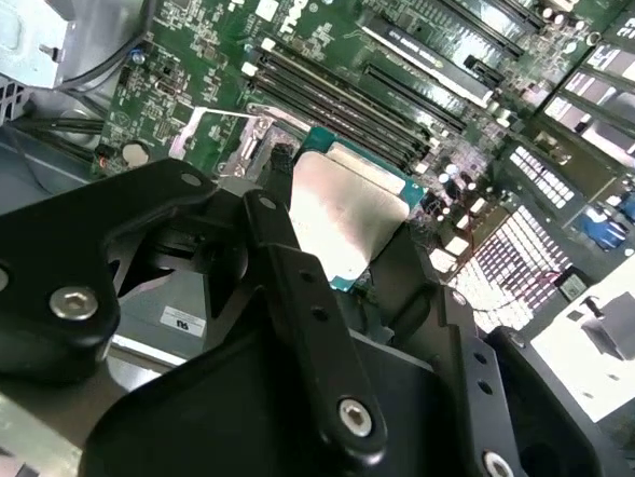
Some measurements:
### Between the spot at pixel (x=51, y=463) and the spot at pixel (x=301, y=122), how far is it? Report lengths in millimeters. Number only.
300

### Range to the spot at pixel (x=51, y=463)? Report lengths in millimeters. Number only.
56

### Camera distance of the spot at pixel (x=442, y=106)? Report lengths in millimeters. Number only.
325

### Checking: how far is the spot at pixel (x=301, y=122) from my camera right now? Report lengths in millimeters. Number only.
330

### Does the camera see the spot at pixel (x=384, y=121) from a shorter distance than the spot at pixel (x=626, y=365)?
yes

### How far does the camera sit from the spot at pixel (x=588, y=77)? Report lengths in millimeters. Number only.
313

